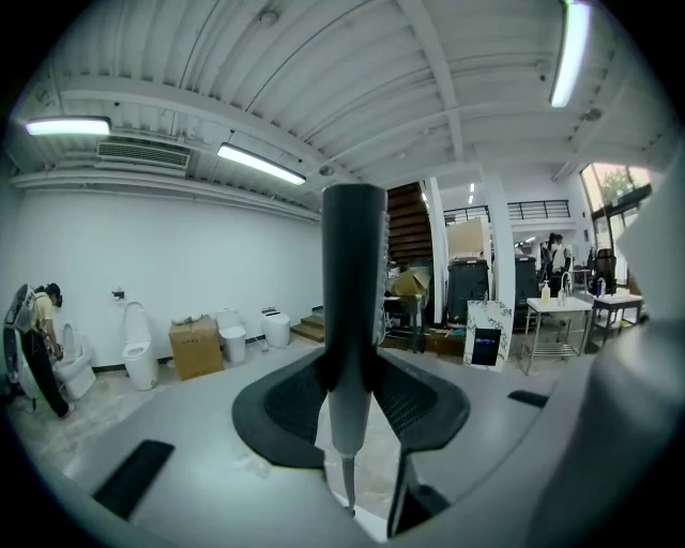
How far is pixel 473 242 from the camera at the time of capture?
9.475ft

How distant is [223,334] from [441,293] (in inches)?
129.05

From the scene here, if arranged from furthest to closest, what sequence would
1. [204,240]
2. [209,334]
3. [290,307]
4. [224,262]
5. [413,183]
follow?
[290,307], [413,183], [224,262], [204,240], [209,334]

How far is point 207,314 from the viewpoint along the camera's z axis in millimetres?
2029

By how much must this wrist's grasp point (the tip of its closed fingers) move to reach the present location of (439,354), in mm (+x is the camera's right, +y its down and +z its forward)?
(1291, 1113, 1833)

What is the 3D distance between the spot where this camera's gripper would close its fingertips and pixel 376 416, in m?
1.558

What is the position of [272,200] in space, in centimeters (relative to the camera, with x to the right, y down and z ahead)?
(-133.5, -128.4, 259.8)

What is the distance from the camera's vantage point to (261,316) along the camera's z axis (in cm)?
281.0

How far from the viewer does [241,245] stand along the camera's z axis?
100.26 inches

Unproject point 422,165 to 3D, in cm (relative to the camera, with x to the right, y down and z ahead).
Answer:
(110.4, -157.2, 198.7)

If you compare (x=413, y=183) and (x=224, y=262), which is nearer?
(x=224, y=262)

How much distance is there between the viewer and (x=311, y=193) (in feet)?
10.080

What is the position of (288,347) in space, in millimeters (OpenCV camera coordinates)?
(-994, 1280, 2505)

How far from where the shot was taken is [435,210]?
2.210m

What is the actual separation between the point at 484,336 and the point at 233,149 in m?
3.261

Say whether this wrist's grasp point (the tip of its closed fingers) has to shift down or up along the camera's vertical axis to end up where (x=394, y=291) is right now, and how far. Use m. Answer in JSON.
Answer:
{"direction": "down", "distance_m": 0.243}

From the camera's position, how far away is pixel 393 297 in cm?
225.7

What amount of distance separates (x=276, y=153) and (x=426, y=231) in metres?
3.265

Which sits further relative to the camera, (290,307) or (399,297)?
(290,307)

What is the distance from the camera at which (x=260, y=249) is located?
9.353 feet

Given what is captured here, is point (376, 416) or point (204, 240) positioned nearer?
point (376, 416)

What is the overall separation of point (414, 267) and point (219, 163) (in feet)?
12.850

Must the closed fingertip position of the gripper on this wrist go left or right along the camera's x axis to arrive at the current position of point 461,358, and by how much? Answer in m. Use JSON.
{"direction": "right", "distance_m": 1.543}

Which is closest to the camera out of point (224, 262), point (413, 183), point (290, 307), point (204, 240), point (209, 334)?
point (209, 334)

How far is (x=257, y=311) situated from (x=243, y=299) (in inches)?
14.46

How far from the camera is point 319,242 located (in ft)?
13.587

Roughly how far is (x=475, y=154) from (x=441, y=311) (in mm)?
2350
